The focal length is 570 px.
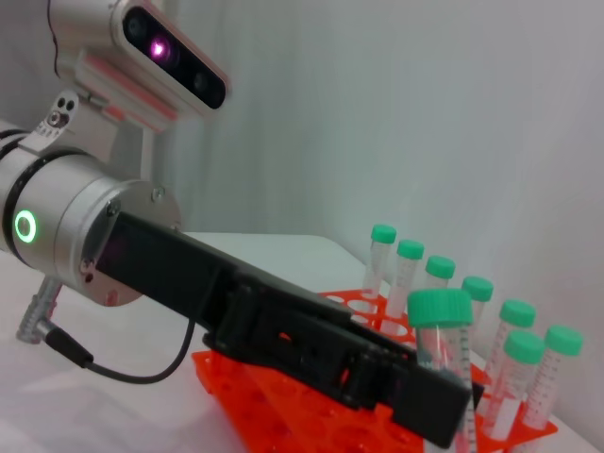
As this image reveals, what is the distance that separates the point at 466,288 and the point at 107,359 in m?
0.271

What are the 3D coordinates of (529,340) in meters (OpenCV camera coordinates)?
(0.128, 0.065, 0.334)

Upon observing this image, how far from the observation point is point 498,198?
0.552m

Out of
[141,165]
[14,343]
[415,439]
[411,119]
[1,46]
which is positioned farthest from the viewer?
[141,165]

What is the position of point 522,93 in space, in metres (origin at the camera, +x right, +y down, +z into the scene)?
(0.197, -0.123, 0.530)

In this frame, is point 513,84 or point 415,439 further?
point 513,84

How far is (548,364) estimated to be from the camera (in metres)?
0.356

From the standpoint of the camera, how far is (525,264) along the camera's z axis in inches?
20.74

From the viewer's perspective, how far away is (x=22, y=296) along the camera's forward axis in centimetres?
49.2

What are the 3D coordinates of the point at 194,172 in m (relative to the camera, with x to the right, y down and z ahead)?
(-0.239, -0.118, 1.203)

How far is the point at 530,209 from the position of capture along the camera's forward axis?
52.2cm

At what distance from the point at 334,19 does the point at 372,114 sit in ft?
0.547

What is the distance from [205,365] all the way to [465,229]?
301mm

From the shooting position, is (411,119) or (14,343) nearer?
(14,343)

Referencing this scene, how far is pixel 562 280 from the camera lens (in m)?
0.496

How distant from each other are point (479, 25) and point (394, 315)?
12.13 inches

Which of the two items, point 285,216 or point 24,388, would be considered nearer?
point 24,388

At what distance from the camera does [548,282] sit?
1.662 feet

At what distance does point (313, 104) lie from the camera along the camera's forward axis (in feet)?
2.709

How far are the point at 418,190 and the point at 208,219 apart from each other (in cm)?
59.4

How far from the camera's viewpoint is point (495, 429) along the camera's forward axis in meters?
0.346

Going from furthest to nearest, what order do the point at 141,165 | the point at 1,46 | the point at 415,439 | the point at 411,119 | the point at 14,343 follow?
the point at 141,165, the point at 1,46, the point at 411,119, the point at 14,343, the point at 415,439

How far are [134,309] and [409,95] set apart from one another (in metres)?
0.380
